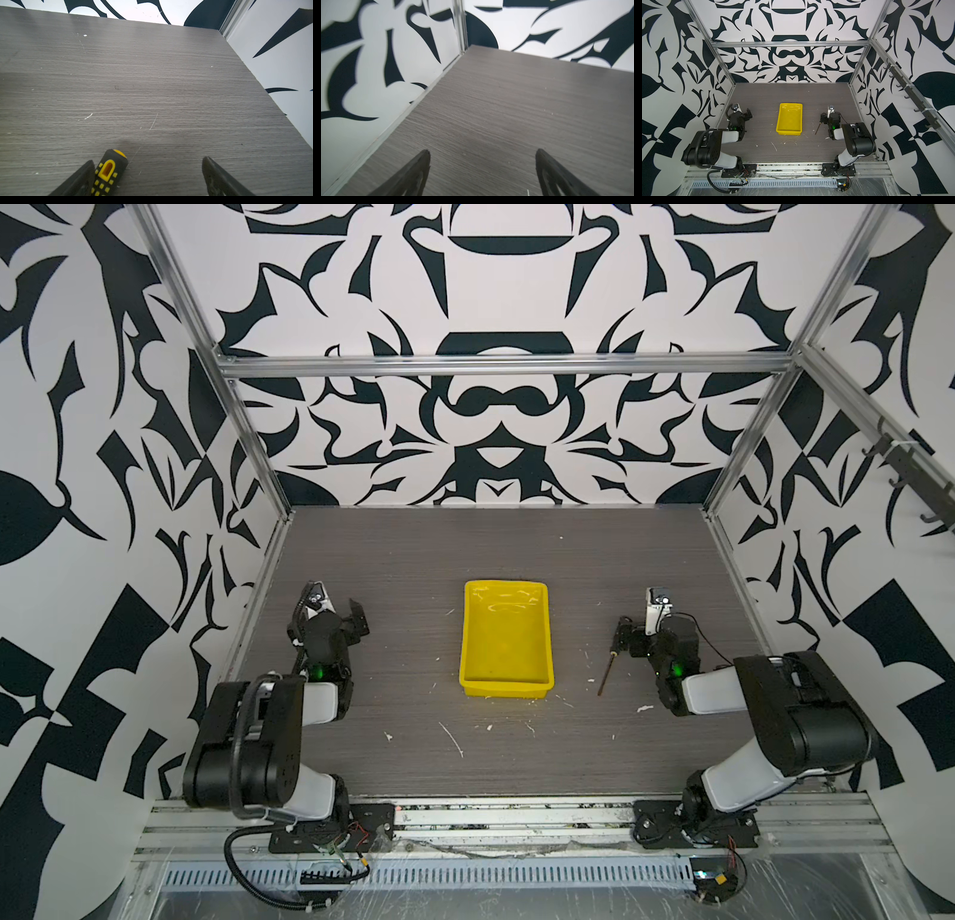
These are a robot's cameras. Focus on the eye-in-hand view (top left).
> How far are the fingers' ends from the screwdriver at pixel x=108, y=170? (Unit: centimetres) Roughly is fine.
4 centimetres
